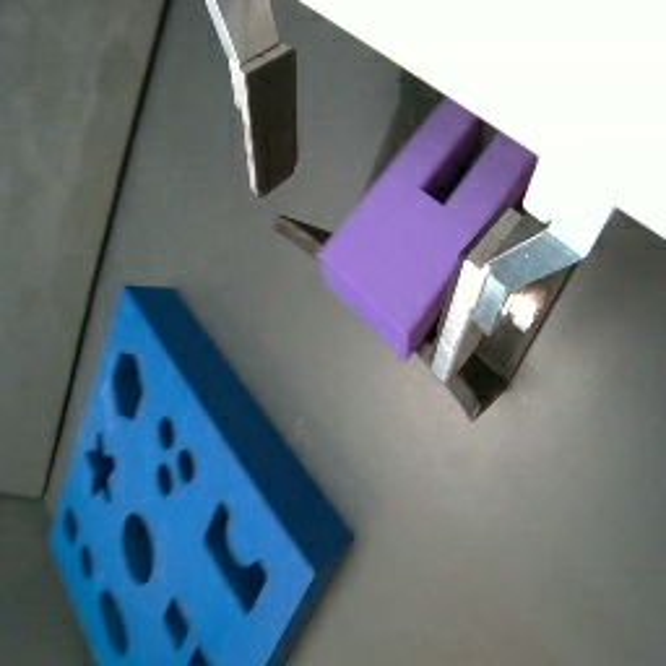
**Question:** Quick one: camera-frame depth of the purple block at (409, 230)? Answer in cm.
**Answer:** 18.6 cm, roughly.

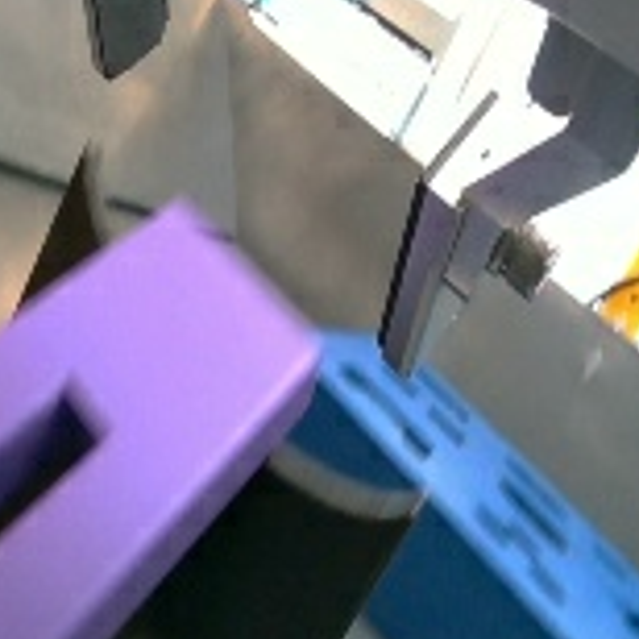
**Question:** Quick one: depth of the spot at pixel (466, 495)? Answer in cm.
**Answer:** 30.3 cm, roughly.

